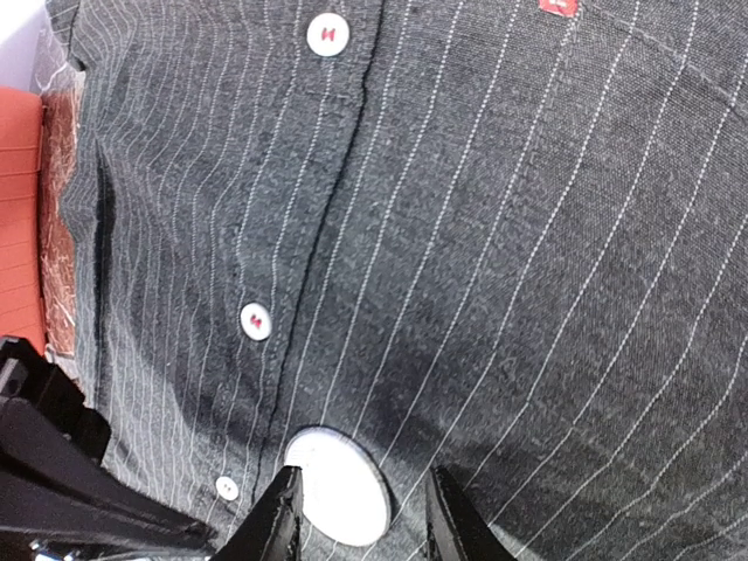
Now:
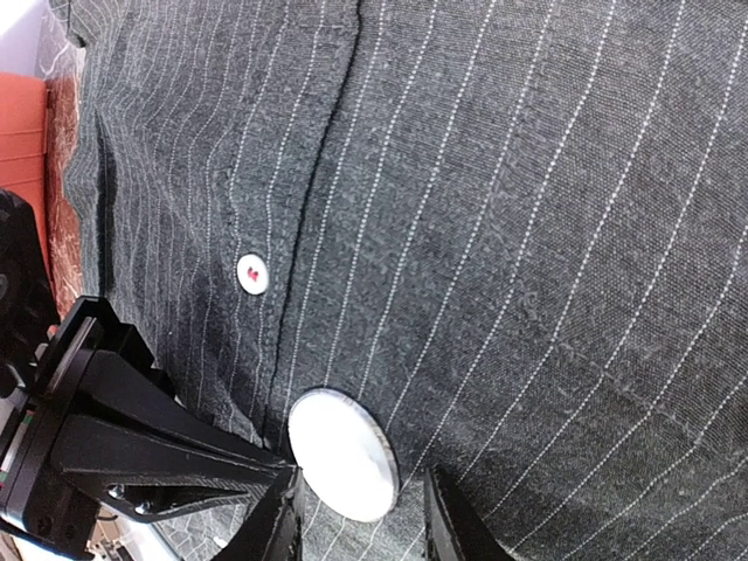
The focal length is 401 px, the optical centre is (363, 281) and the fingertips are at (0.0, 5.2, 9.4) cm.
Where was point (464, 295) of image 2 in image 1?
[452, 356]
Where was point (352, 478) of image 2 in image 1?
[347, 507]
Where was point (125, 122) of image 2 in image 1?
[128, 158]
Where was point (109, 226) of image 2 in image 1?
[106, 253]
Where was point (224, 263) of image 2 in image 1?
[228, 309]
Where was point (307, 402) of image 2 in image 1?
[304, 438]
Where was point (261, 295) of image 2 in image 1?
[263, 341]
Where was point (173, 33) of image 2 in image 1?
[177, 73]
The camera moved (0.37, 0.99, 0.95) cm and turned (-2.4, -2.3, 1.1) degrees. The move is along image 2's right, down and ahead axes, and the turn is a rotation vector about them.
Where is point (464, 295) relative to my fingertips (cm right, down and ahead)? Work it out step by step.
Match in image 1: (452, 356)
Lens distortion: small
With the camera's turn undone = (452, 356) rotated by (2.4, 2.3, -1.1) degrees = (470, 338)
Shift in y = 338 - 295 = 43 px
Pixels from centre = 338 - 281 = 57 px
Depth = (focal length * move down - pixels from centre * move ahead) / shift = (401 * 0.99 - 57 * 0.95) / 43 = (396.99 - 54.15) / 43 = 342.84 / 43 = 8.0 cm
Right of the camera = (x - centre x) * depth / focal length = (464 - 363) * 8.0 / 401 = 2.0 cm
Down from the camera = (y - centre y) * depth / focal length = (295 - 281) * 8.0 / 401 = 0.3 cm
Offset = (right, down, depth) - fingertips = (2.0, 0.3, 8.0) - (0.0, 5.2, 9.4) = (2.0, -4.9, -1.4) cm
Between the fingers? no
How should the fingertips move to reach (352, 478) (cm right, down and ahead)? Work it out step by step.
Match in image 1: (347, 507)
Lens distortion: significant, but it mostly cancels in the depth
With the camera's turn undone = (347, 507) rotated by (2.4, 2.3, -1.1) degrees = (367, 485)
Shift in x = 367 - 352 = 15 px
Pixels from centre = 367 - 363 = 4 px
Depth = (focal length * move right - pixels from centre * move ahead) / shift = (401 * 0.37 - 4 * 0.95) / 15 = (148.37 - 3.8) / 15 = 144.57 / 15 = 9.6 cm
Right of the camera: about -0.3 cm
Down from the camera: about 5.2 cm
Offset = (right, down, depth) - fingertips = (-0.3, 5.2, 9.6) - (0.0, 5.2, 9.4) = (-0.3, 0.0, 0.2) cm
Between the fingers? yes
